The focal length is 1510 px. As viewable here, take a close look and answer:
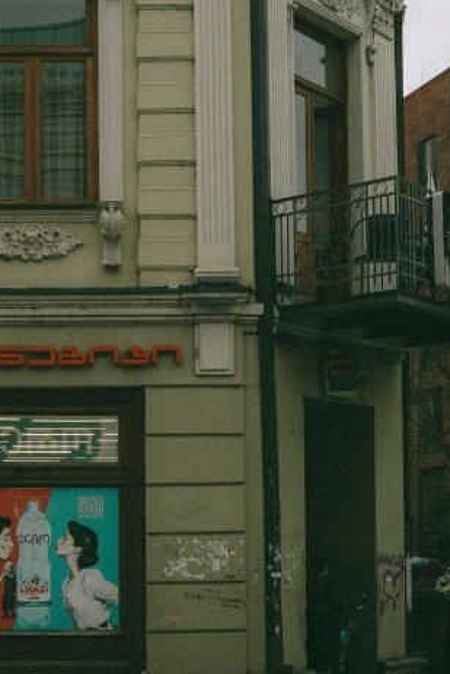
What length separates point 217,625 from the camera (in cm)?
1409

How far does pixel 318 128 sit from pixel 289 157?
1.80 m

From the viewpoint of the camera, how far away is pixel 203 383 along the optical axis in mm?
14333

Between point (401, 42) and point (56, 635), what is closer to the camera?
point (56, 635)

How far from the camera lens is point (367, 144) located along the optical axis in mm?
16635

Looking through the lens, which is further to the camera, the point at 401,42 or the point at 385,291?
the point at 401,42

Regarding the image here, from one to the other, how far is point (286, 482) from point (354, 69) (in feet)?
16.4

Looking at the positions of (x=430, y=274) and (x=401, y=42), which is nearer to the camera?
(x=430, y=274)

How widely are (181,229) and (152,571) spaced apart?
325cm

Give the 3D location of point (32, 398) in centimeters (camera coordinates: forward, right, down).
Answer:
(1431, -183, 58)

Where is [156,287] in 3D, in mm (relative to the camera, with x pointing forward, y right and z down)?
(14261, -649, -470)

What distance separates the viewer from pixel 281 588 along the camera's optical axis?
47.0 ft

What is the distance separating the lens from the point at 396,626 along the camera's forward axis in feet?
53.7

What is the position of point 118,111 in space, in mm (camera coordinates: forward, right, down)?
(14550, -1033, -2195)

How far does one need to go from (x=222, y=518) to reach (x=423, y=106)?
28803 mm

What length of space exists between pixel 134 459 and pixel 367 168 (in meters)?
4.51

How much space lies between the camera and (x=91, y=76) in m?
14.8

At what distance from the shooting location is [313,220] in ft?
51.1

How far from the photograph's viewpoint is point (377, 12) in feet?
55.3

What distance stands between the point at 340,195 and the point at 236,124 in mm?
2416

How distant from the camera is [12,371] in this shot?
1422cm
